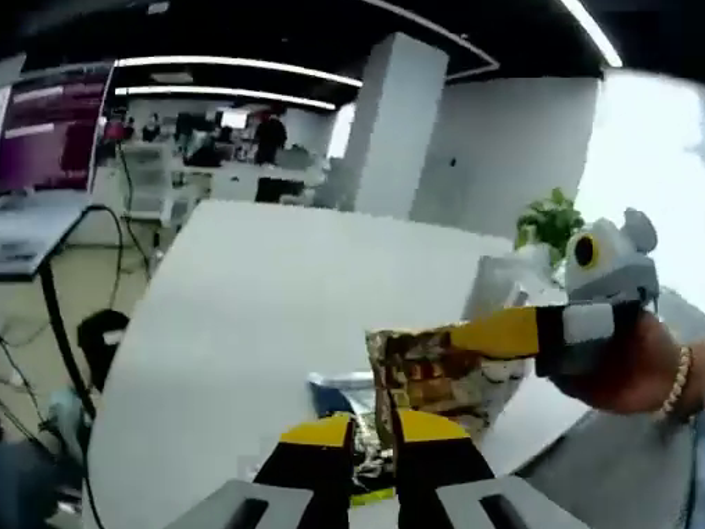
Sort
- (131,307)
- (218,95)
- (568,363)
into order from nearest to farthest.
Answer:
(568,363), (131,307), (218,95)

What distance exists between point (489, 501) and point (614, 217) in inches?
112.93

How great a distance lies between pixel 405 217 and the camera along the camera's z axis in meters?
3.426

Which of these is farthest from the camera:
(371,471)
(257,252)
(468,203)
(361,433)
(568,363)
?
(468,203)

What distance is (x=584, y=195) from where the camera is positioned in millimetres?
2042

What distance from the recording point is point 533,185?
8.407 feet

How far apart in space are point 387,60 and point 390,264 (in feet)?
9.818

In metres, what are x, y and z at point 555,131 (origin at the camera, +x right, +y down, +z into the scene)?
(2.066, -1.426, 2.280)

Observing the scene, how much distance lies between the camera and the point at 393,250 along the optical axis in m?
0.881

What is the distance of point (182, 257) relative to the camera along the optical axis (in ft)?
1.725

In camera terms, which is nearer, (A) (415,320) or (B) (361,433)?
(B) (361,433)

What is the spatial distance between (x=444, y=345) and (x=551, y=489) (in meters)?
0.256

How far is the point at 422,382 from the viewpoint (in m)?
0.150

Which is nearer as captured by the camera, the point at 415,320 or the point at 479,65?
the point at 415,320

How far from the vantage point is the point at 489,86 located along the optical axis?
306.9 centimetres

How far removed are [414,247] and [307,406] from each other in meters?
0.767

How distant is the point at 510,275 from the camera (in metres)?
0.241

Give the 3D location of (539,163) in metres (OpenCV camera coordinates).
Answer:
(1.923, -1.093, 2.493)

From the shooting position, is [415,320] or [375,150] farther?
[375,150]

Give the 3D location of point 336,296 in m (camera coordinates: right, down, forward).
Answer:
(-0.028, 0.056, 0.517)

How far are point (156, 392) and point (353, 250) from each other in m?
0.624

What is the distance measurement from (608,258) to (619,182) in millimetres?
2749

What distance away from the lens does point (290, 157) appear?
3602 millimetres
